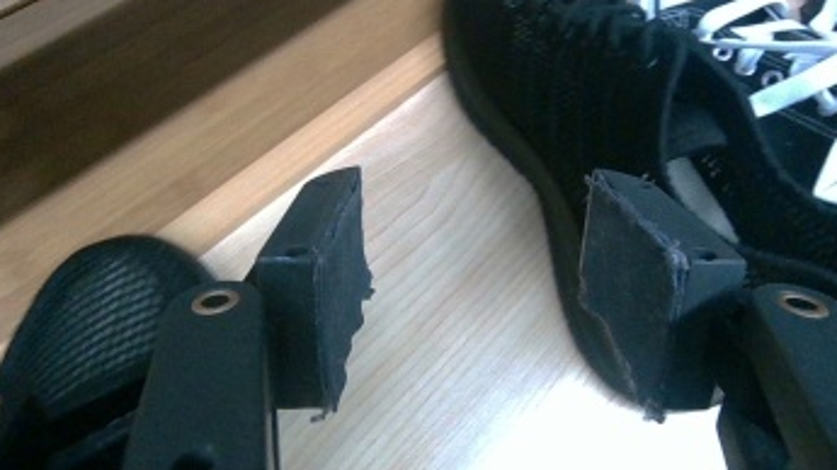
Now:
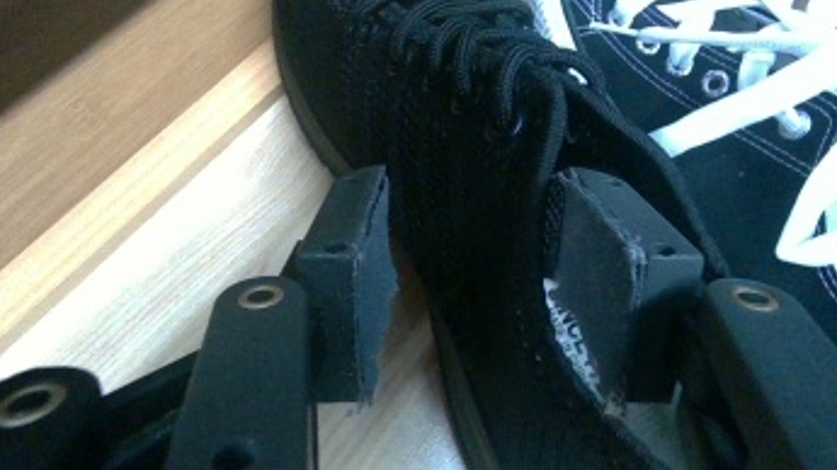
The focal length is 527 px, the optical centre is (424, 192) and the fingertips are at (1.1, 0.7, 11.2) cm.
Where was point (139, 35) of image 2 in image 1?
[341, 24]
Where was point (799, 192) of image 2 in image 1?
[831, 153]
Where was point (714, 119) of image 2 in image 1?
[770, 97]
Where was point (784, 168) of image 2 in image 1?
[821, 136]
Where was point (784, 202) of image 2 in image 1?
[819, 160]
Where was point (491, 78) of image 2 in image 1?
[634, 38]
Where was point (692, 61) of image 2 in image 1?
[755, 65]
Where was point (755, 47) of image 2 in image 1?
[802, 53]
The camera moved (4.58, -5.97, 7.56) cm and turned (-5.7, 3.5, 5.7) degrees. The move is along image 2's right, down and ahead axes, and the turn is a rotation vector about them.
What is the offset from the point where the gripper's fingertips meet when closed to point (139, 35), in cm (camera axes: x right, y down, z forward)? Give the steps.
In image 1: (341, 24)
Lens distortion: small
Corrected for the turn = (341, 24) rotated by (5.7, -3.5, -5.7) degrees = (284, -27)
Parallax in x = 284 - 139 = 145 px
Pixels from centre = 284 - 424 = -140 px
Depth = (focal length × move right - pixels from centre × move ahead) / parallax = (527 × 4.58 - (-140) × 7.56) / 145 = (2413.66 - (-1058.4)) / 145 = 3472.06 / 145 = 23.9 cm
Right of the camera ≈ -13.1 cm
Down from the camera ≈ -7.2 cm
From the fingertips = (right, down, depth) - fingertips = (-13.1, -7.2, 23.9) - (1.1, 0.7, 11.2) = (-14.2, -7.9, 12.7) cm
Would the fingertips close on that exact spot? no
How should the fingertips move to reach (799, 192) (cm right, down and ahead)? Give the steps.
In image 1: (831, 153)
Lens distortion: small
Corrected for the turn = (831, 153) rotated by (5.7, -3.5, -5.7) degrees = (780, 65)
Parallax in y = 65 - 192 = -127 px
Pixels from centre = 65 - 192 = -127 px
Depth = (focal length × move down - pixels from centre × move ahead) / parallax = (527 × (-5.97) - (-127) × 7.56) / (-127) = (-3146.19 - (-960.12)) / (-127) = -2186.07 / (-127) = 17.2 cm
Right of the camera ≈ 12.4 cm
Down from the camera ≈ 0.0 cm
From the fingertips = (right, down, depth) - fingertips = (12.4, 0.0, 17.2) - (1.1, 0.7, 11.2) = (11.3, -0.7, 6.0) cm
Would the fingertips close on that exact spot? no
